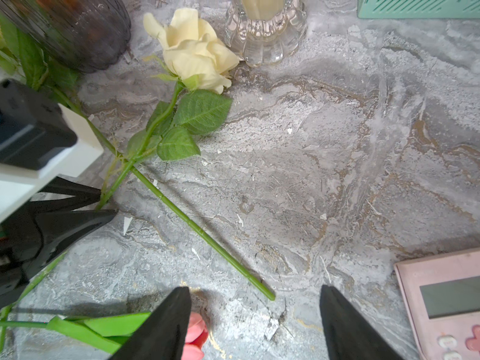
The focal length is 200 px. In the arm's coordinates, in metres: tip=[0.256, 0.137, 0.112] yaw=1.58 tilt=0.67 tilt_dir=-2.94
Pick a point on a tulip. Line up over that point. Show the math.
Tulip: at (194, 336)
Spot straight below the gripper: (274, 259)
Offset right in the image ≈ -0.063 m
Offset up in the image ≈ -0.053 m
Image right, in the arm's axes = (cos(yaw), sin(yaw)) = (cos(1.58), sin(1.58)) = (-0.009, 1.000)
Image up, in the arm's axes = (-sin(yaw), cos(yaw)) = (-1.000, -0.009)
Move = offset right · image right + offset up · image up = -0.063 · (-0.009, 1.000) + (-0.053) · (-1.000, -0.009) = (0.054, -0.063) m
Goal = tip + move = (0.256, 0.137) + (0.054, -0.063) = (0.310, 0.074) m
Length of the move = √(0.054² + (-0.063)²) = 0.083 m
Lined up already (within 0.02 m)? 0.083 ≥ 0.02, so no
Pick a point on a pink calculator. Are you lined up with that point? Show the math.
Pink calculator: at (470, 304)
Spot straight below the gripper: (274, 259)
Offset right in the image ≈ 0.151 m
Offset up in the image ≈ -0.025 m
Image right, in the arm's axes = (cos(yaw), sin(yaw)) = (cos(1.58), sin(1.58)) = (-0.009, 1.000)
Image up, in the arm's axes = (-sin(yaw), cos(yaw)) = (-1.000, -0.009)
Move = offset right · image right + offset up · image up = 0.151 · (-0.009, 1.000) + (-0.025) · (-1.000, -0.009) = (0.024, 0.151) m
Goal = tip + move = (0.256, 0.137) + (0.024, 0.151) = (0.280, 0.288) m
Length of the move = √(0.024² + 0.151²) = 0.153 m
Lined up (within 0.02 m)? 0.153 ≥ 0.02, so no
